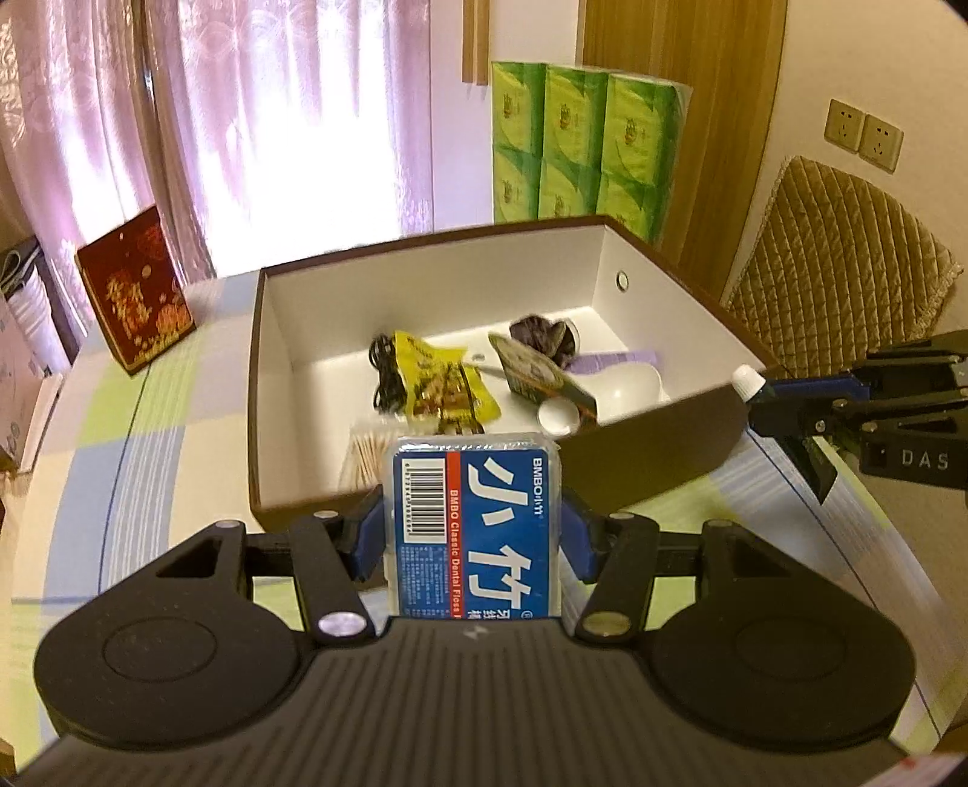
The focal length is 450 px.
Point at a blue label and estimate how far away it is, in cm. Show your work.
Location: (472, 514)
Endpoints: (396, 535), (549, 533)
Span in the image = √((549 - 396)² + (535 - 533)²) = 153 px
True span ≈ 4.5 cm
Depth = focal length × true span / span in the image = 450 × 4.5 / 153 = 13.2 cm
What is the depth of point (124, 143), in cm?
85.8
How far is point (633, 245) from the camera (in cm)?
40.1
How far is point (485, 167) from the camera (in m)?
0.953
